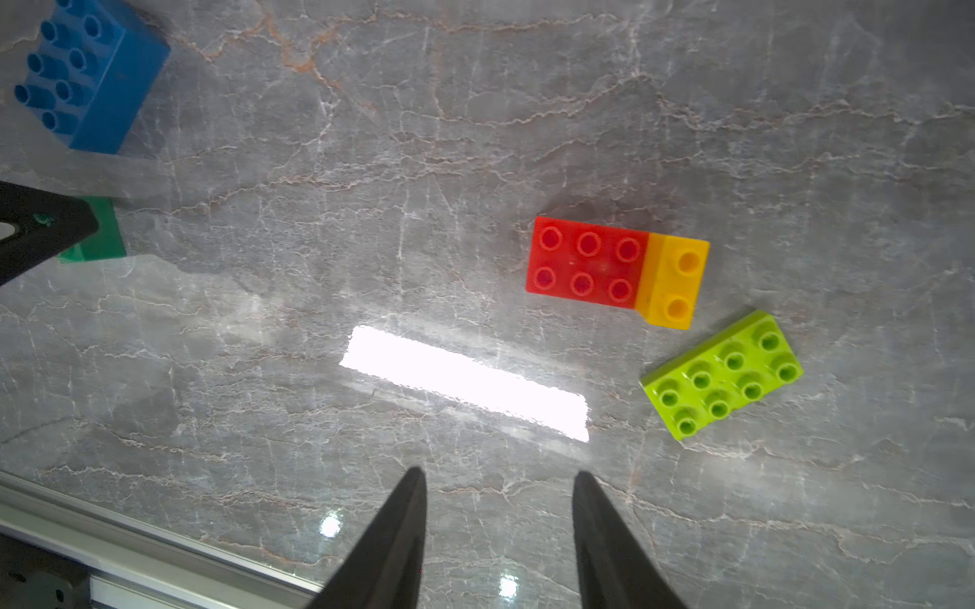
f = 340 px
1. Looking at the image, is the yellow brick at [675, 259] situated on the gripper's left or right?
Right
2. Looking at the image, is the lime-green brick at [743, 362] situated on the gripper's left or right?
Right
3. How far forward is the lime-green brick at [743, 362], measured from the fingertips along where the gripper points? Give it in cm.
6.4 cm
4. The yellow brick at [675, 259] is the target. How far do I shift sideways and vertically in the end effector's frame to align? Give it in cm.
Right 6.3 cm, up 4.4 cm
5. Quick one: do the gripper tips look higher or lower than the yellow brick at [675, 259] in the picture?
Lower
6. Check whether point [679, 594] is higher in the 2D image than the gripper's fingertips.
No
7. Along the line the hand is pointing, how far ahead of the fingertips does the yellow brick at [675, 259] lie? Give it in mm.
53 mm
